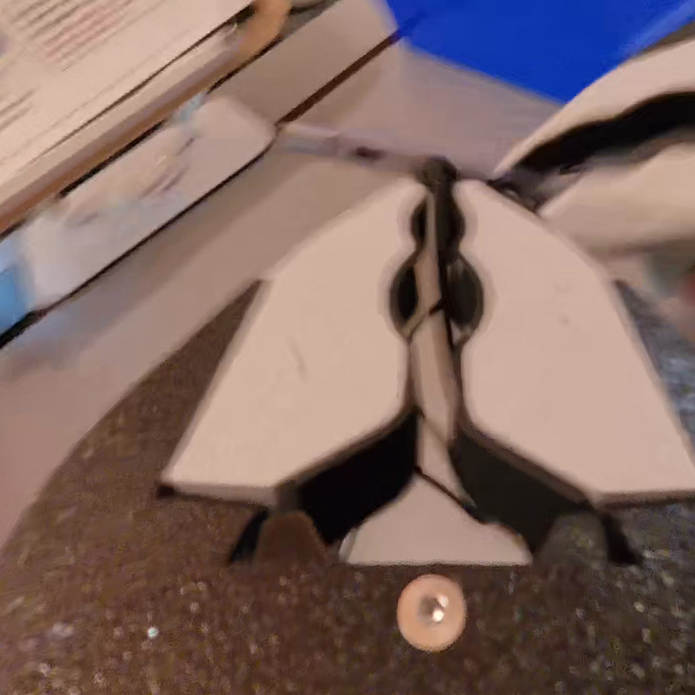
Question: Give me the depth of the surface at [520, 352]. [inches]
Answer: Approximately 3.1 in.

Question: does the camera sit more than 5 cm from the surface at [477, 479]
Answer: Yes.

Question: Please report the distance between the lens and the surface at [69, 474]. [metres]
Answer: Approximately 0.075 m.

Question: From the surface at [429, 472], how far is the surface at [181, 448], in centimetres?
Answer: Approximately 18.9 cm.

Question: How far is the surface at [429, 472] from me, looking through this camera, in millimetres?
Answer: Approximately 251 mm.

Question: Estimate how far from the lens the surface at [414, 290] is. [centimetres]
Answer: Approximately 10.1 cm.

